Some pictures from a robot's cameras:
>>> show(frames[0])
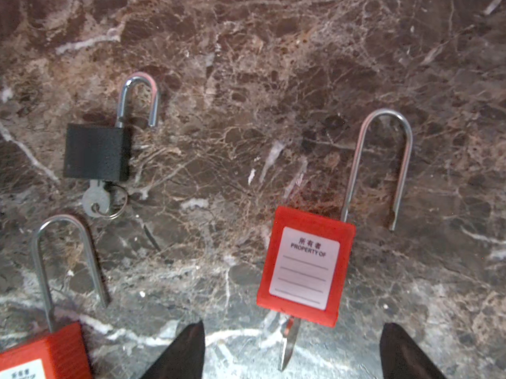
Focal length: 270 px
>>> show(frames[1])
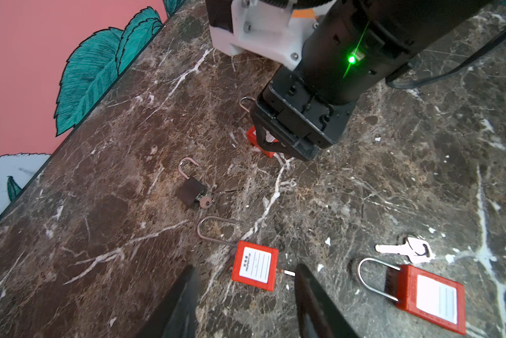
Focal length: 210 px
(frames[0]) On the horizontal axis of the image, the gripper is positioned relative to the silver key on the right.
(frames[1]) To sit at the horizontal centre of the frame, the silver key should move left.
